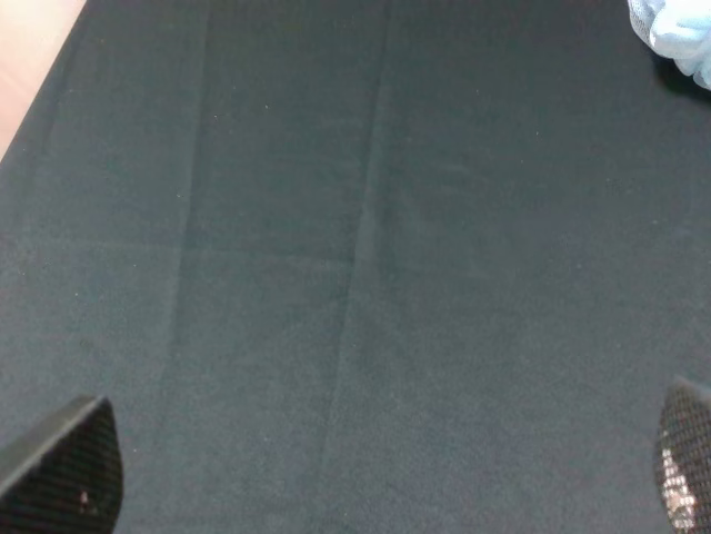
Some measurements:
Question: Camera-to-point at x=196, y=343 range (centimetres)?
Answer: By my estimate, the point at x=196, y=343 is 36.9 cm from the camera.

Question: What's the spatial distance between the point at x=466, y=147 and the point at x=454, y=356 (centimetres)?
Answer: The 3D distance between the point at x=466, y=147 and the point at x=454, y=356 comes to 14.9 cm.

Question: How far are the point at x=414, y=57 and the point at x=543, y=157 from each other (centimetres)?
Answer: Going straight from the point at x=414, y=57 to the point at x=543, y=157 covers 12.0 cm.

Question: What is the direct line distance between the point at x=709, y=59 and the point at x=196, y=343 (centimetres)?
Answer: distance from the point at x=709, y=59 to the point at x=196, y=343 is roughly 38.1 cm

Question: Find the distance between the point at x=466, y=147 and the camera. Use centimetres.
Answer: The point at x=466, y=147 lies at roughly 44.6 cm from the camera.

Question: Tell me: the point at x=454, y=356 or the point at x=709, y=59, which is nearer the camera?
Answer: Between the point at x=454, y=356 and the point at x=709, y=59, the lens is nearest to the point at x=454, y=356.

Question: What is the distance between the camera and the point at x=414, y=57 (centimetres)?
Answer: The distance from the camera to the point at x=414, y=57 is 48.7 cm.

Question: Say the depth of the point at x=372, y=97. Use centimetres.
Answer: Seen from the camera, the point at x=372, y=97 lies at a depth of 46.6 cm.

